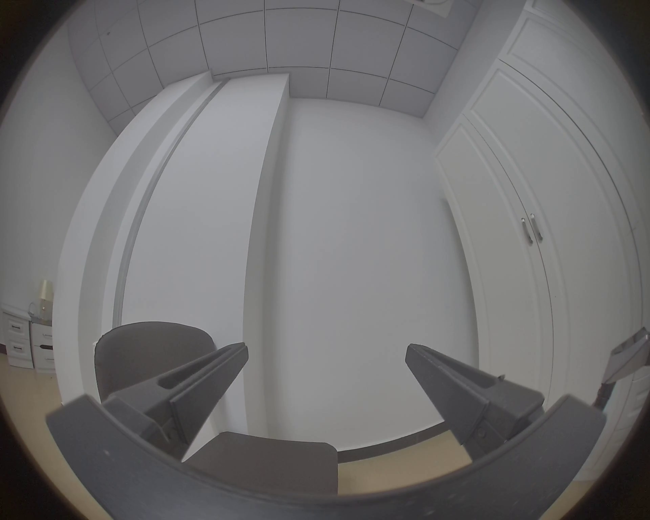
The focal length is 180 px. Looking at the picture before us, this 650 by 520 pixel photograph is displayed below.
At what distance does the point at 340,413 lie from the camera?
2.255ft

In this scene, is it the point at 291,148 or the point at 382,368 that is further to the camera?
the point at 291,148

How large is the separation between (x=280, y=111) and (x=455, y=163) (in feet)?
4.063

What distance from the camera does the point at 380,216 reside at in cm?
104.9

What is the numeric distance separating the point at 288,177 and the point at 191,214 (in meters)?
0.651

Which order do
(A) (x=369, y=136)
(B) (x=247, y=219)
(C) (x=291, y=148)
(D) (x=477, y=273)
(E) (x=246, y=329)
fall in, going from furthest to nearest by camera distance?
(A) (x=369, y=136) → (C) (x=291, y=148) → (D) (x=477, y=273) → (B) (x=247, y=219) → (E) (x=246, y=329)

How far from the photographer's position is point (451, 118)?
1153 mm

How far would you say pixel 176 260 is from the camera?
21.97 inches

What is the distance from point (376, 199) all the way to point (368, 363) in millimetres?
964

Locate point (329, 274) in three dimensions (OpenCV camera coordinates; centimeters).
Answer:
(2.5, 7.1, 90.0)

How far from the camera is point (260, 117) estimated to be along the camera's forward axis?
869mm

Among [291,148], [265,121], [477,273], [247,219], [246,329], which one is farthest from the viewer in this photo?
[291,148]

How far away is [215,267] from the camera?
0.571m

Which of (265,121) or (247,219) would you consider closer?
(247,219)

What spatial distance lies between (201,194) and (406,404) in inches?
57.43

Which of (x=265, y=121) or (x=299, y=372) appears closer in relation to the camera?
(x=299, y=372)

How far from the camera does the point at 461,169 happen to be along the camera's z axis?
739mm

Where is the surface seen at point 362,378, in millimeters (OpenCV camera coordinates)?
(186, 581, 754)

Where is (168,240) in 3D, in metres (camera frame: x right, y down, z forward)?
(-0.653, -0.083, 0.575)

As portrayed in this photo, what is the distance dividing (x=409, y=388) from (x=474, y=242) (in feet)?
2.750

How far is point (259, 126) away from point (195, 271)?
0.879 m

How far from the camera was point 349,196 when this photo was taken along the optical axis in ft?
3.504

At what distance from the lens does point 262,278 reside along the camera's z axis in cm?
82.6
